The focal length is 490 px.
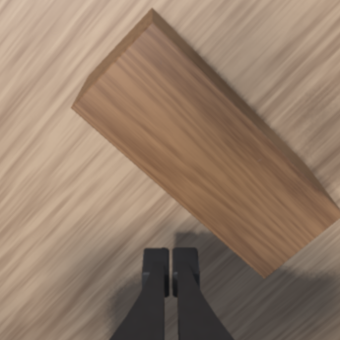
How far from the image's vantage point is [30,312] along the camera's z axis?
24.3 cm

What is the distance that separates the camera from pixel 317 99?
0.675ft

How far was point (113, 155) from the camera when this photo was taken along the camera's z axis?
0.212 meters

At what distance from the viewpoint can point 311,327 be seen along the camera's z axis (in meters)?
0.253

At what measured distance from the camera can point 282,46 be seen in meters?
0.197

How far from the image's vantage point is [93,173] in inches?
8.49

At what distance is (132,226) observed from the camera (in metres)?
0.226
